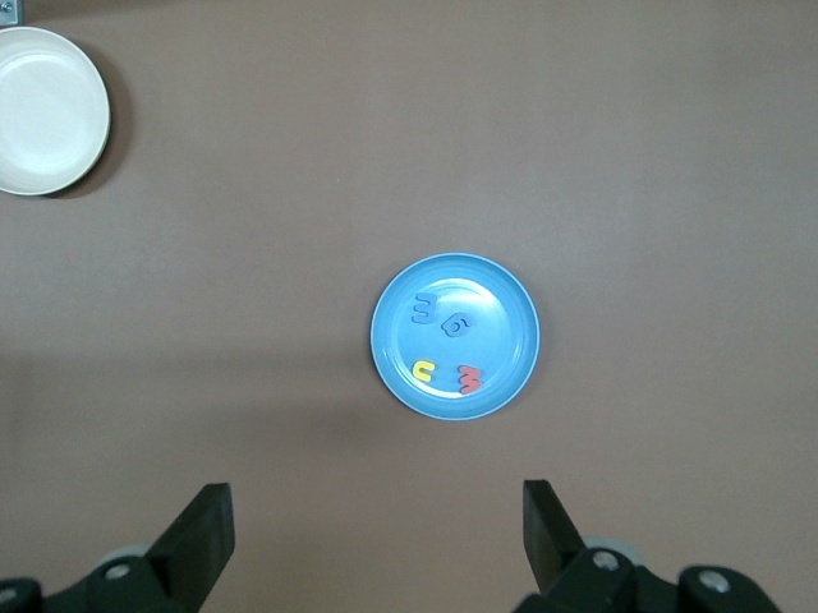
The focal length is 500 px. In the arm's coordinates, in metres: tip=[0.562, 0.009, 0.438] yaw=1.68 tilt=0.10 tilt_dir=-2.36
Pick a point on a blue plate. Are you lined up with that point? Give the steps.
Blue plate: at (455, 326)
Going straight down, the gripper lands at: (422, 344)
Error right in the image ≈ 0.040 m
Error up in the image ≈ 0.022 m
Image right, in the arm's axes = (cos(yaw), sin(yaw)) = (cos(1.68), sin(1.68)) = (-0.109, 0.994)
Image up, in the arm's axes = (-sin(yaw), cos(yaw)) = (-0.994, -0.109)
Move = error right * image right + error up * image up = 0.040 * (-0.109, 0.994) + 0.022 * (-0.994, -0.109) = (-0.026, 0.037) m
New position = tip + move = (0.562, 0.009) + (-0.026, 0.037) = (0.536, 0.046) m
Length of the move = sqrt((-0.026)^2 + 0.037^2) = 0.045 m
Lined up (within 0.02 m)? 0.045 >= 0.02, so no
